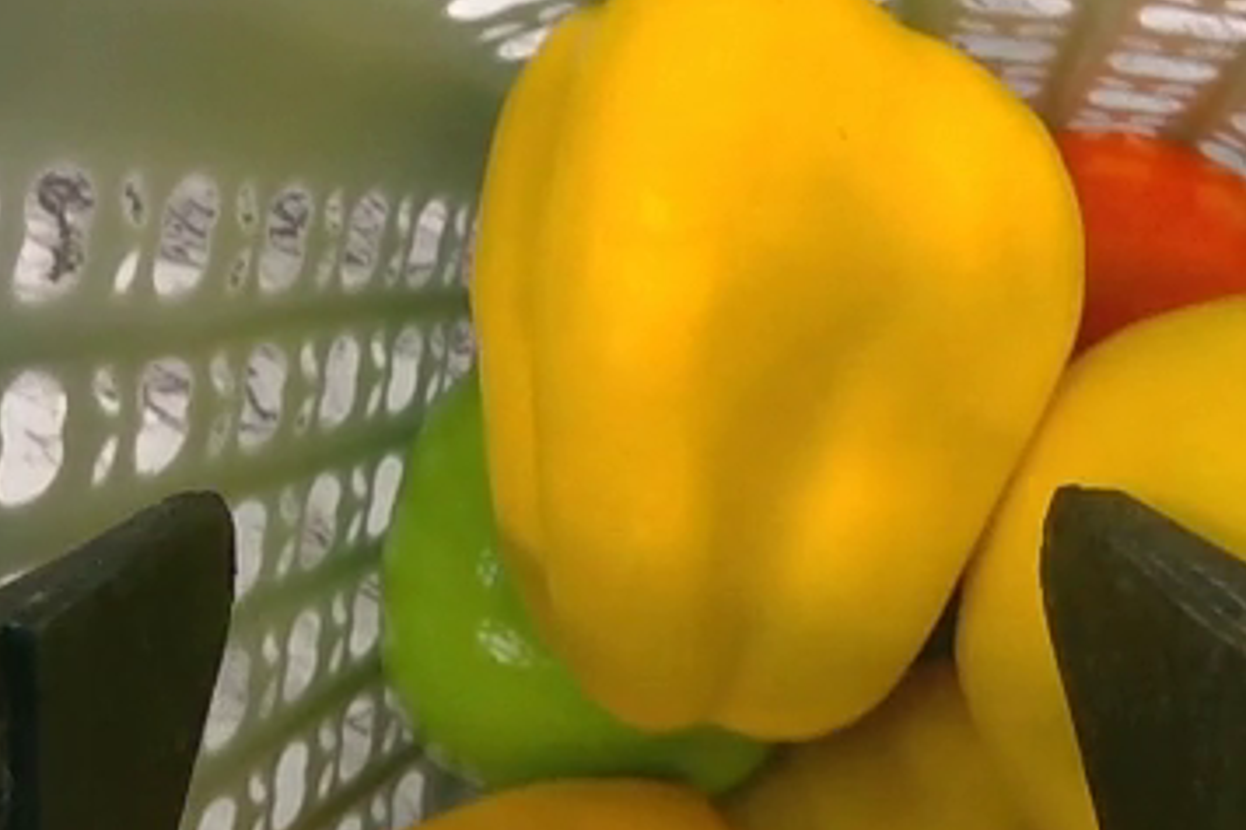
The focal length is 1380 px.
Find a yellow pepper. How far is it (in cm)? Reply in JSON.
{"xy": [775, 285], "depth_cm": 14.4}
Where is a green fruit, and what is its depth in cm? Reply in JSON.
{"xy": [502, 712], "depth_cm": 20.0}
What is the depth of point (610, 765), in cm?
20.0
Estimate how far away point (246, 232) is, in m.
0.186
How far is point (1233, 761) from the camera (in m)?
0.099
